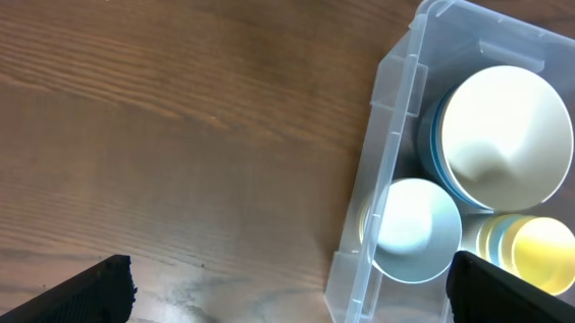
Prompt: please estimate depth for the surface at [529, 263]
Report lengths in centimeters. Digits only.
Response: 34.7

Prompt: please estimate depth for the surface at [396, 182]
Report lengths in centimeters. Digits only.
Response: 39.3

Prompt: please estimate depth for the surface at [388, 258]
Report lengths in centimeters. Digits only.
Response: 42.3

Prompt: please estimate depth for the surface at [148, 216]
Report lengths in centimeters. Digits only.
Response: 40.5

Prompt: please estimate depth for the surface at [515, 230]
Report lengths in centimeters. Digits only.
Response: 33.3

